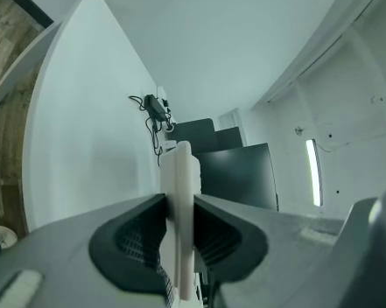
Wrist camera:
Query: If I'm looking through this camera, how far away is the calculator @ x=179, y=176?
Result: About 9.6 cm.
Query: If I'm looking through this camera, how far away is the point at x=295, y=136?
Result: About 257.7 cm.
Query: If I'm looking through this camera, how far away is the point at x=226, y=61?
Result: About 117.7 cm.
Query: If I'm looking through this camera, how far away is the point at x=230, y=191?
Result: About 45.3 cm.
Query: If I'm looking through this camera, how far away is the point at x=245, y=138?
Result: About 271.4 cm.
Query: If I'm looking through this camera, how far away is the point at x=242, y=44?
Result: About 97.0 cm.
